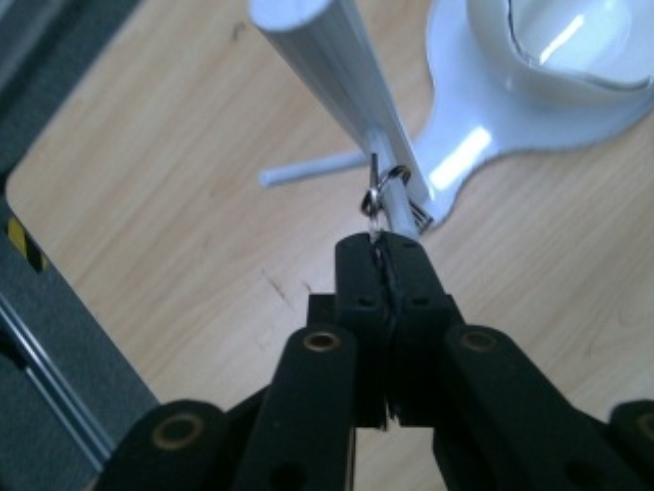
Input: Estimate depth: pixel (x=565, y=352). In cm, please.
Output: approximately 29.8 cm
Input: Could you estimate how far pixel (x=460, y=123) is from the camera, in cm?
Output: approximately 31.2 cm
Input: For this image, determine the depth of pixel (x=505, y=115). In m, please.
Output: approximately 0.304 m
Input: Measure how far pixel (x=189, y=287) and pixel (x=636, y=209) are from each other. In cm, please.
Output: approximately 33.9 cm
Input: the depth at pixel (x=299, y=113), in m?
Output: approximately 0.357 m
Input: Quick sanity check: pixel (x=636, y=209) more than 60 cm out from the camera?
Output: nope
